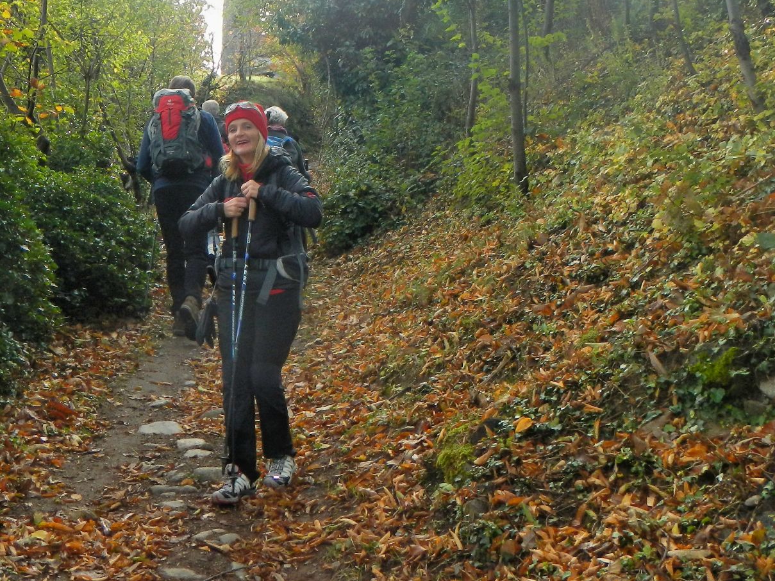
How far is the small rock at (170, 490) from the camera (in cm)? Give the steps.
Opposite edges: (149, 490), (197, 490)
Physical size ≈ 33.7 cm
Apparent size = 197 − 149 = 48 px
Focal length ≈ 870 px
Depth = focal length × physical size ÷ apparent size = 870 × 33.7 ÷ 48 = 610.8 cm
